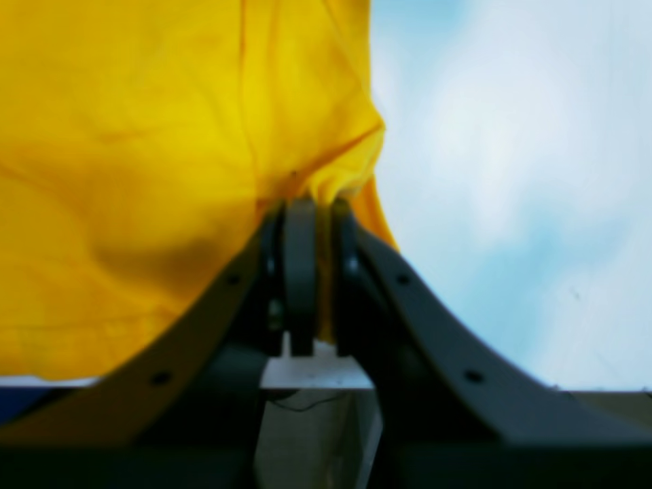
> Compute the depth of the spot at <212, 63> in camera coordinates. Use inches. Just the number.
5.2
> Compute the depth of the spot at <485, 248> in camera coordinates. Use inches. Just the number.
5.9
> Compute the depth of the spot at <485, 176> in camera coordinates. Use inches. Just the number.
5.7
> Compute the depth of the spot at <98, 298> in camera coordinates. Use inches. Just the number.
5.7
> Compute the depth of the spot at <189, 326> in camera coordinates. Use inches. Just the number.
2.7
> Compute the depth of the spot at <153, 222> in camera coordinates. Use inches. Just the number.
5.5
